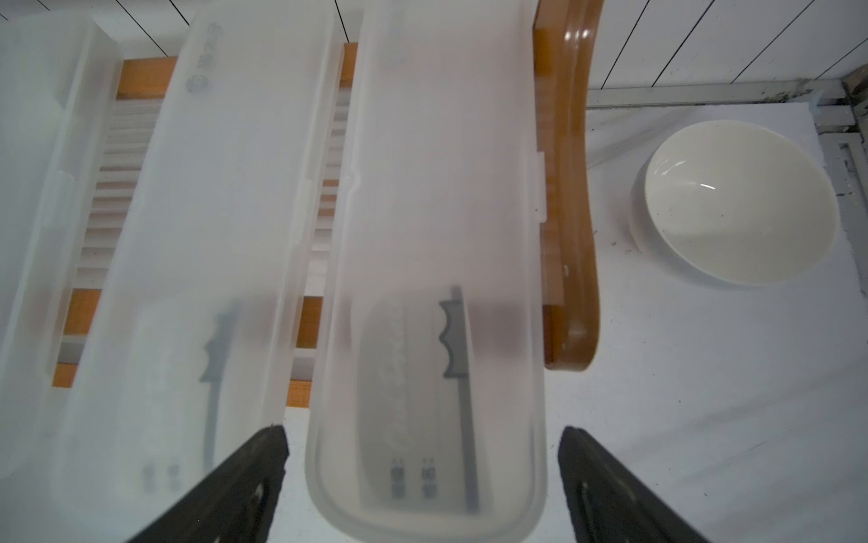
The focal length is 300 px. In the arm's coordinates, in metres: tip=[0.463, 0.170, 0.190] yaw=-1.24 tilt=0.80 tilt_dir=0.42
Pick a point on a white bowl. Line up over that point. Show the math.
White bowl: at (733, 202)
Where the gripper would land: (426, 445)
Offset right in the picture ≈ 0.241 m
Offset up in the picture ≈ 0.150 m
Picture right, in the arm's axes = (cos(yaw), sin(yaw)) = (cos(-1.24), sin(-1.24)) = (0.325, -0.946)
Picture up, in the arm's axes = (-sin(yaw), cos(yaw)) = (0.946, 0.325)
Move = offset right × picture right + offset up × picture up = 0.241 × (0.325, -0.946) + 0.150 × (0.946, 0.325) = (0.220, -0.179) m
Goal = tip + move = (0.463, 0.170) + (0.220, -0.179) = (0.683, -0.009) m
Distance to move = √(0.220² + (-0.179)²) = 0.284 m
Lined up already (within 0.02 m)? 0.284 ≥ 0.02, so no
